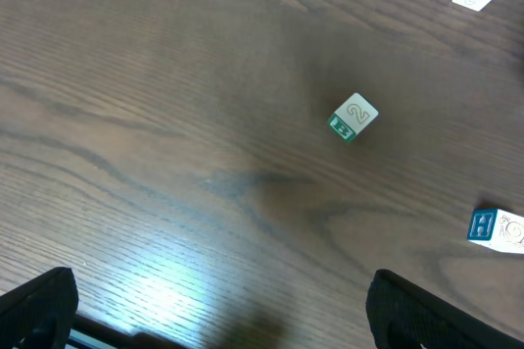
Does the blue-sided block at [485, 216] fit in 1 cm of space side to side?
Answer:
No.
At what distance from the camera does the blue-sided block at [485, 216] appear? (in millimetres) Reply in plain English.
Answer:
The camera is separated from the blue-sided block at [485, 216] by 285 mm.
